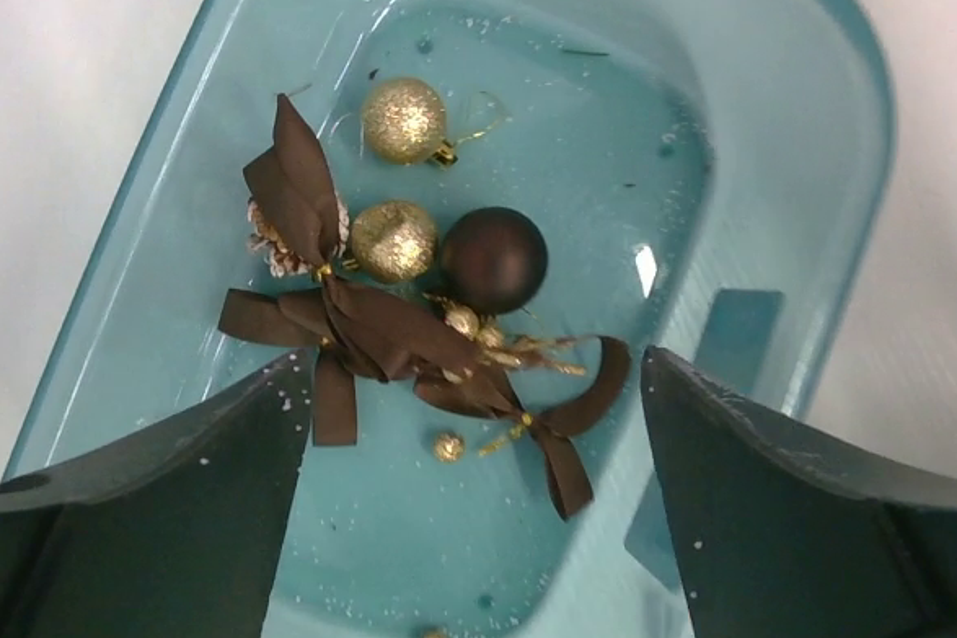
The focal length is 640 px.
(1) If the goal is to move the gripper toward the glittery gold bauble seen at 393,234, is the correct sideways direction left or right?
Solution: left
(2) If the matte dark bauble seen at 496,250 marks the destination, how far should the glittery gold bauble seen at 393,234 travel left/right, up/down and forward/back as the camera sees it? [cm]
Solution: right: 4.4 / down: 0.7 / back: 0.5
